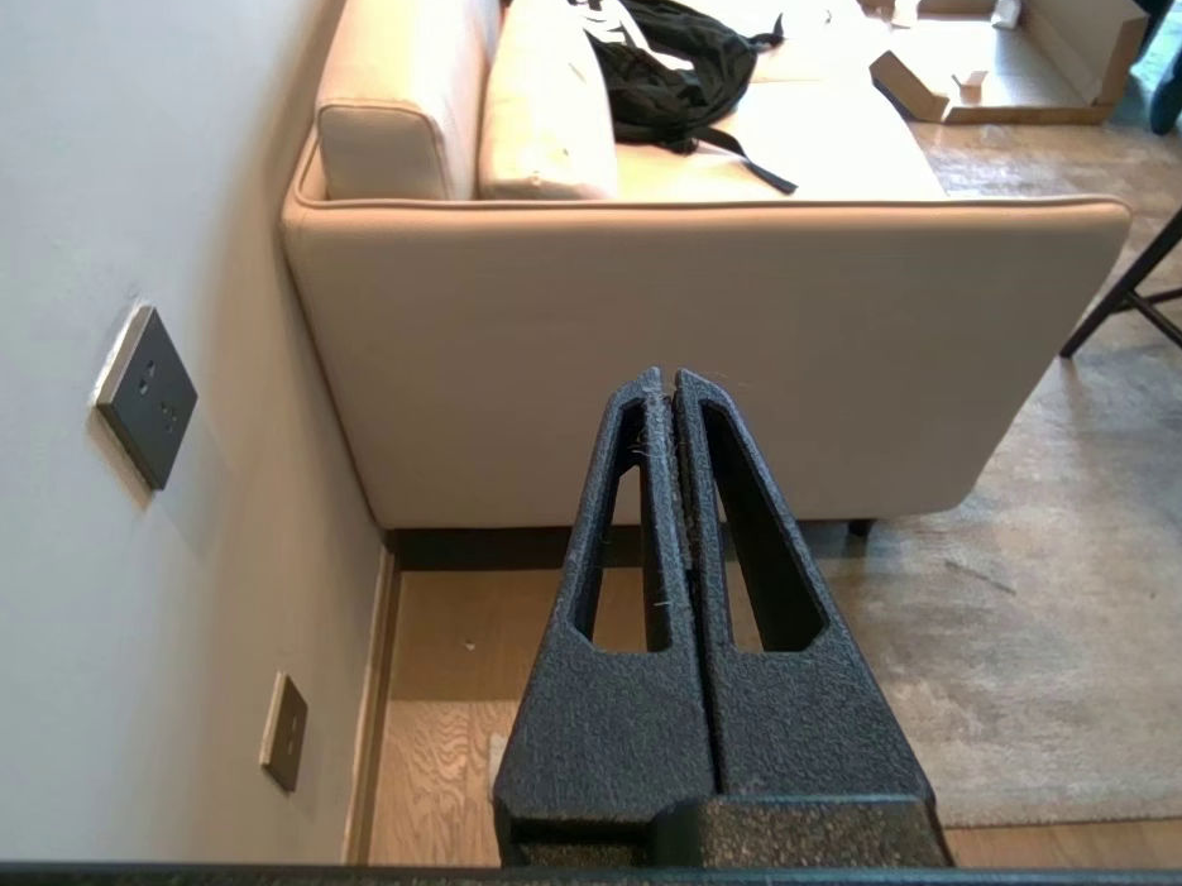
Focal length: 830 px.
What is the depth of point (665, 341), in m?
0.889
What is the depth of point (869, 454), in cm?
106.9
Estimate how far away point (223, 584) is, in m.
0.625
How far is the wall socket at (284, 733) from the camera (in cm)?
72.0
